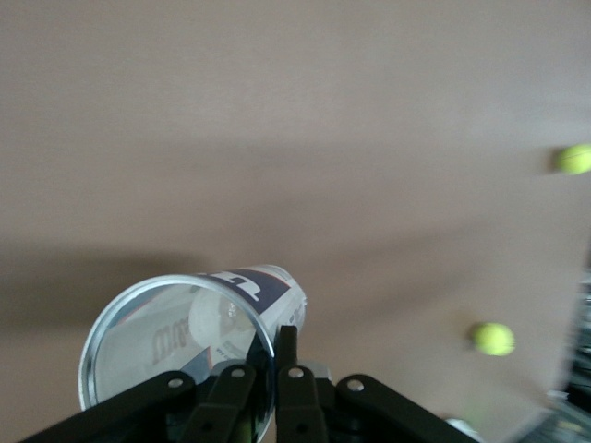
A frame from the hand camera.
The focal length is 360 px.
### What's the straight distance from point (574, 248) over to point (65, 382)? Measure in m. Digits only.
1.199

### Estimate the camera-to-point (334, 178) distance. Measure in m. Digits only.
0.477

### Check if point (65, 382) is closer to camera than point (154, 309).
no

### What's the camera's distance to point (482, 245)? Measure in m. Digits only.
0.721

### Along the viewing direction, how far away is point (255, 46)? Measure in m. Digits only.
0.380

